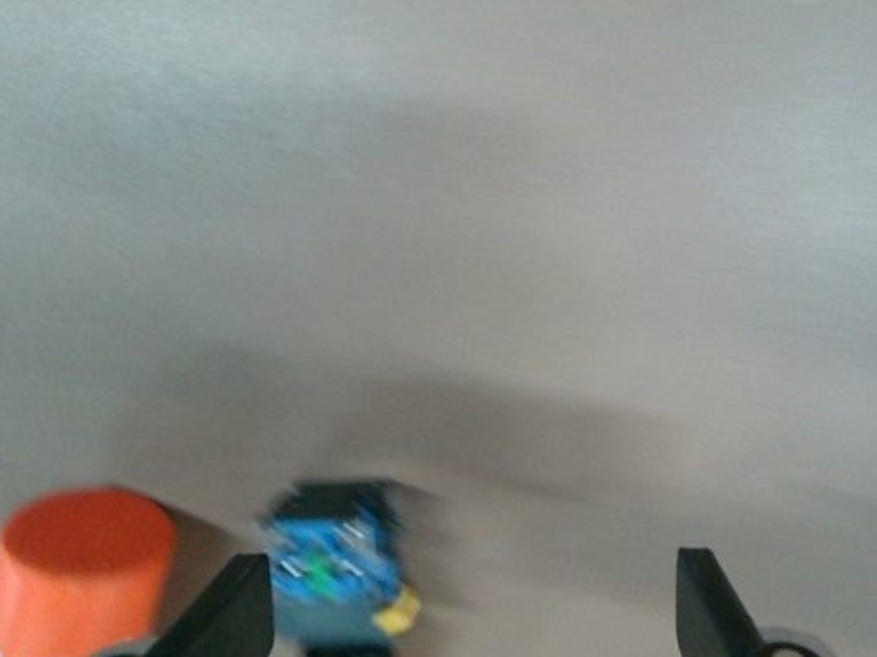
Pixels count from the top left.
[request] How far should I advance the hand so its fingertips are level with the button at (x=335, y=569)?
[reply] 3.1 cm
